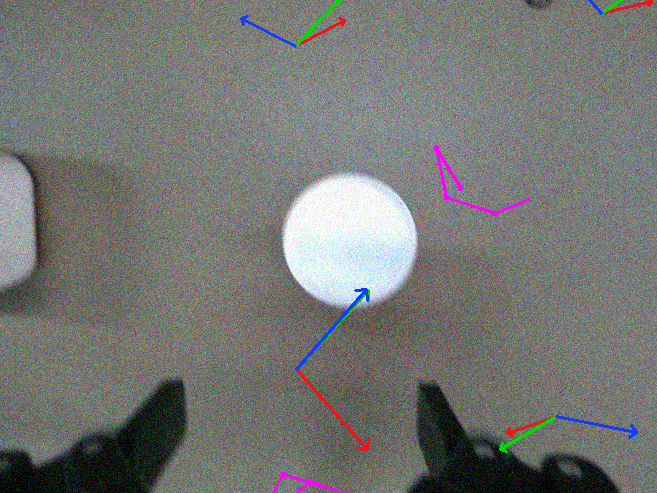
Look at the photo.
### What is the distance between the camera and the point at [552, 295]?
Approx. 55.8 centimeters.

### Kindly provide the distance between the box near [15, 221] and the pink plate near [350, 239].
Approx. 47.3 centimeters.

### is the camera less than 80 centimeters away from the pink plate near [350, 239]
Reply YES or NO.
YES.

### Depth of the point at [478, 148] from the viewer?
Approx. 53.2 centimeters.

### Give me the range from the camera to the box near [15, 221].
Approx. 55.6 centimeters.

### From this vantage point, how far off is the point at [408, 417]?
Approx. 61.0 centimeters.

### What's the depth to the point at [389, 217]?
Approx. 55.3 centimeters.

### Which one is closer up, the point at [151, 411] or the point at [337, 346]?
The point at [151, 411].

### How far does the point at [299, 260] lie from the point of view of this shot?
Approx. 57.3 centimeters.

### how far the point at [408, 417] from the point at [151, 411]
Approx. 55.6 centimeters.

